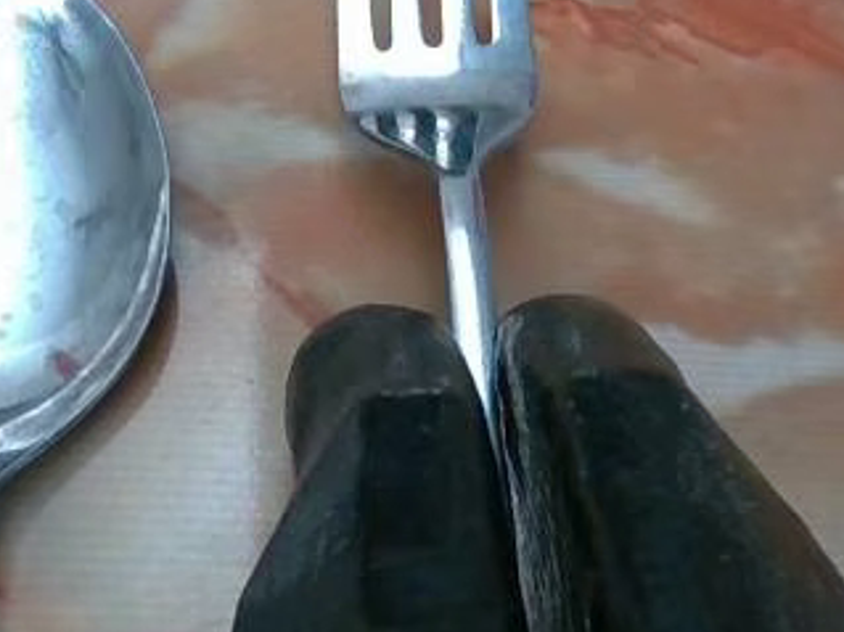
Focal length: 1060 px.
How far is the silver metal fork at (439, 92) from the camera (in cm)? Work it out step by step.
True span ≈ 2.3 cm
Edges: (343, 98), (536, 88)
Span in the image = √((536 − 343)² + (98 − 88)²) = 193 px
Depth = focal length × true span / span in the image = 1060 × 2.3 / 193 = 12.6 cm
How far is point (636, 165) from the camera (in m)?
0.133
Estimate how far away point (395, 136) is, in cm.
12.6
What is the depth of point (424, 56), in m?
0.116
